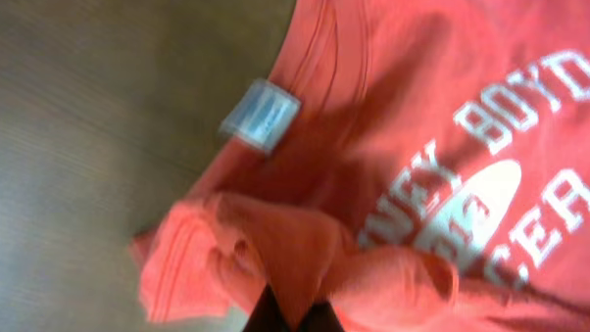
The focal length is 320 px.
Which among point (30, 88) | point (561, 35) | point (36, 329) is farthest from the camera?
point (561, 35)

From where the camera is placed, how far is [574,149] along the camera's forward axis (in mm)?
249

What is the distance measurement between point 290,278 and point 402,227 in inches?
6.63

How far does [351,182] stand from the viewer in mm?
213

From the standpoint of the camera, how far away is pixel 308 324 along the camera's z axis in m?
0.06

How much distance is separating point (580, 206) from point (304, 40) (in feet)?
0.89

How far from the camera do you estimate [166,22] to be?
6.67 inches

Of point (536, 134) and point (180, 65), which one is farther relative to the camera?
point (536, 134)

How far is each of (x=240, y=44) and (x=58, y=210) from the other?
0.454ft

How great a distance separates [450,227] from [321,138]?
0.13m

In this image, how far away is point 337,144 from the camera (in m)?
0.21

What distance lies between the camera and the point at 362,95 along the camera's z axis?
205 mm

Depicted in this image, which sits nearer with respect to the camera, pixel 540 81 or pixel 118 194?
pixel 118 194

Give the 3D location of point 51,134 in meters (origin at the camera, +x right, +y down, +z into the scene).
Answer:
(-0.129, -0.017, 0.168)

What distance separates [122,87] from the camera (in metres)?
0.17

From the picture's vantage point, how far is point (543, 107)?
0.23 m

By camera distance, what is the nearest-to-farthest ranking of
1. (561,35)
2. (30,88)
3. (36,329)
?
(30,88) → (36,329) → (561,35)

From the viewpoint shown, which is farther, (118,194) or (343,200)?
(343,200)

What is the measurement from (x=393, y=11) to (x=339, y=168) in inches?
4.09

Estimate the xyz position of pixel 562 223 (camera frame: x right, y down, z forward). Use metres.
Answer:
(0.228, 0.049, 0.266)

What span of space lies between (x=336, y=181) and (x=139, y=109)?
126 millimetres

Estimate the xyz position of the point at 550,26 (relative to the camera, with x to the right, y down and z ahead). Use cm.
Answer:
(18.0, -9.8, 22.1)

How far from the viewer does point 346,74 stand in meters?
0.20
